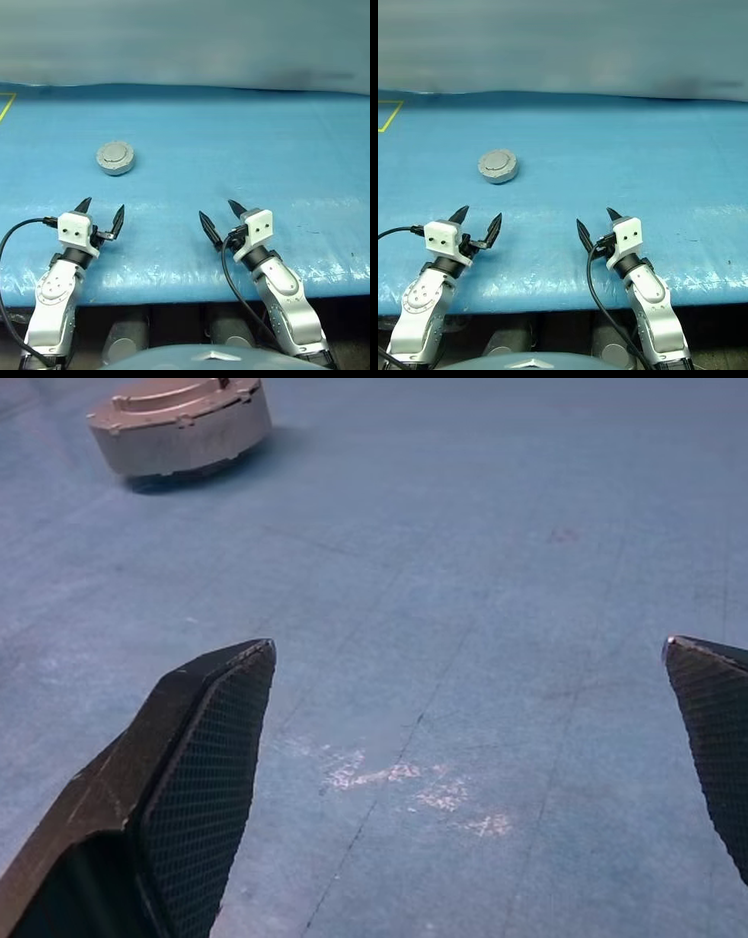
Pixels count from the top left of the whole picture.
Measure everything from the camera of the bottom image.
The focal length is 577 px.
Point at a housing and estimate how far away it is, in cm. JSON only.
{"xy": [181, 435], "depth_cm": 31.0}
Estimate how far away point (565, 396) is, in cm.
38.2
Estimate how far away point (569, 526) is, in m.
0.26
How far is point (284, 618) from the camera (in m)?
0.23
